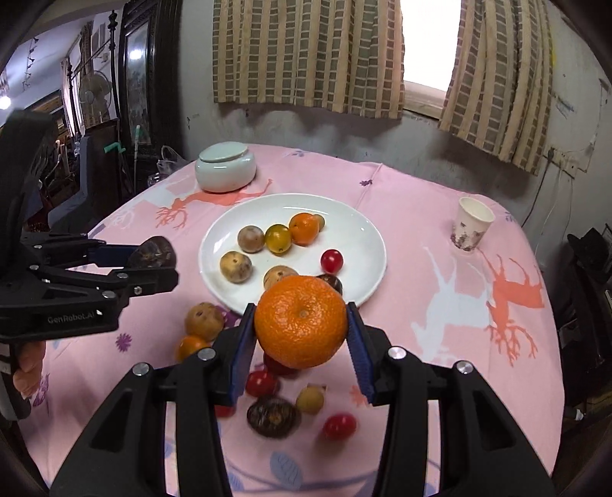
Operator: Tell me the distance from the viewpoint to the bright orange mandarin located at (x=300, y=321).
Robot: 4.0 in
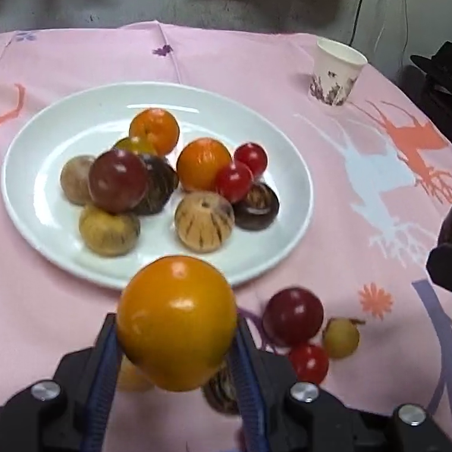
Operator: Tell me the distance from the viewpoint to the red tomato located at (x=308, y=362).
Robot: 7.8 in
